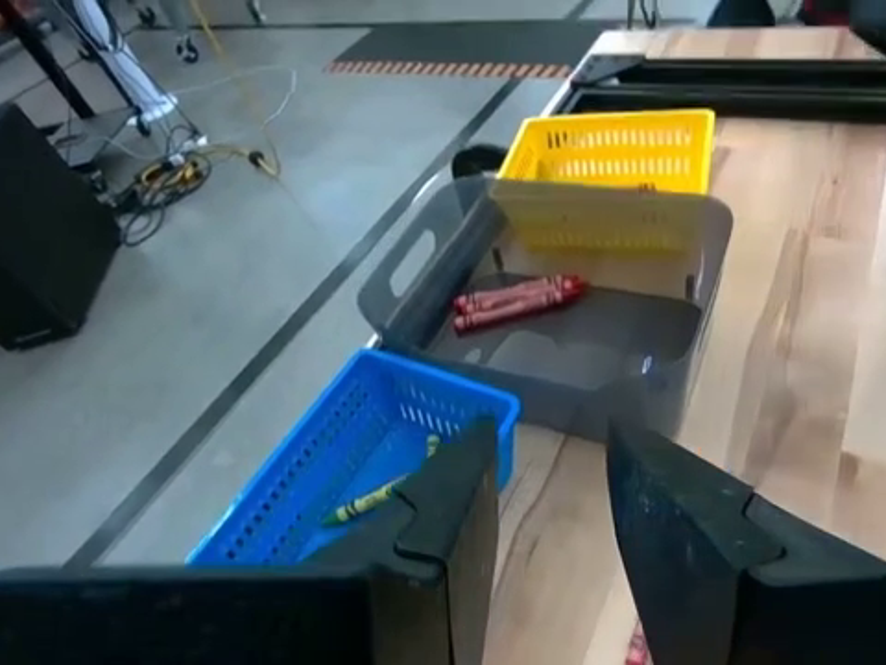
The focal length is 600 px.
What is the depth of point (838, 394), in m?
0.335
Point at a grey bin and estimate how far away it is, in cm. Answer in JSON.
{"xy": [595, 359], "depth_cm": 38.9}
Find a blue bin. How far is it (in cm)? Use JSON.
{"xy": [394, 399], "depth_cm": 37.1}
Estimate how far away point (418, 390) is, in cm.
35.2
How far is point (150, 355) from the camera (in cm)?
182.3
